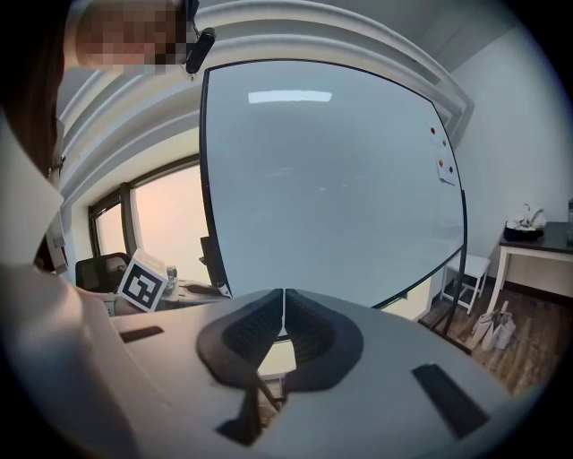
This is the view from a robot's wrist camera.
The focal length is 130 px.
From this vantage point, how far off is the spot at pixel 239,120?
The depth is 11.4 in.

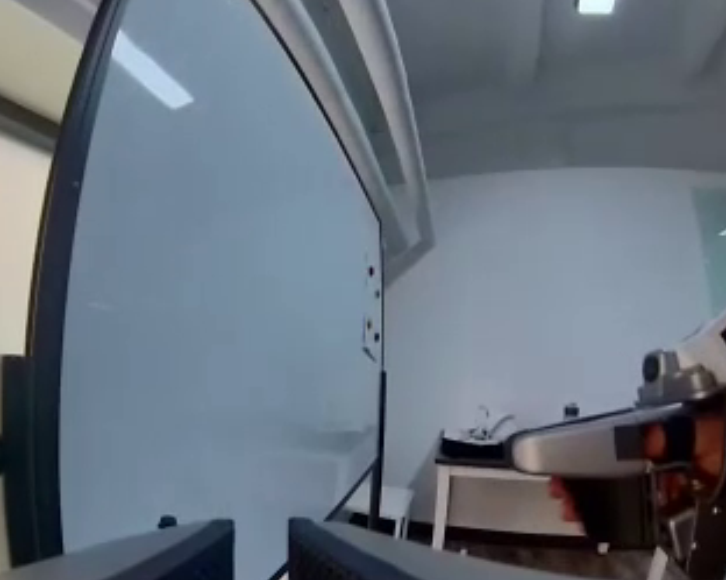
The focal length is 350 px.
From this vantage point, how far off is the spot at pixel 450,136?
The depth is 107.5 in.

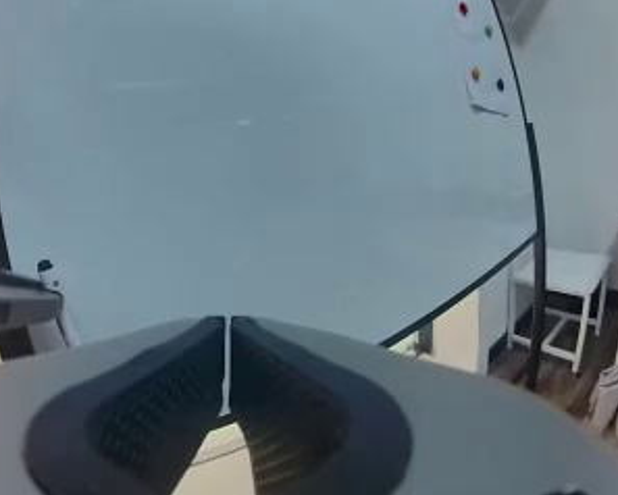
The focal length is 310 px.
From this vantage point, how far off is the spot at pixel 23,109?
The depth is 9.0 in.

